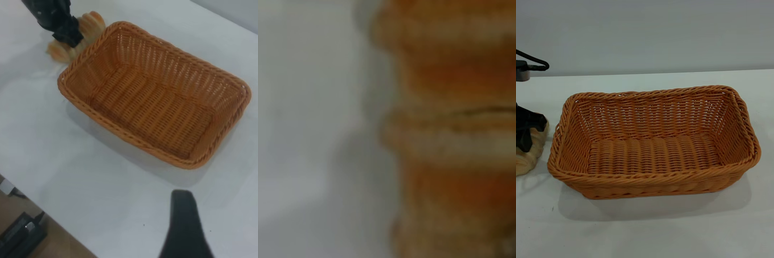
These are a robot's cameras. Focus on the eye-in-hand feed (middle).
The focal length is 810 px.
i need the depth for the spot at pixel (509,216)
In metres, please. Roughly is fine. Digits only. 0.12
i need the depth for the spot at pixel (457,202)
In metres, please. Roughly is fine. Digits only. 0.12
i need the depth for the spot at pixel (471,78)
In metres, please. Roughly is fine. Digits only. 0.12
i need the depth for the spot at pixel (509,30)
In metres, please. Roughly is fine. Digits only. 0.12
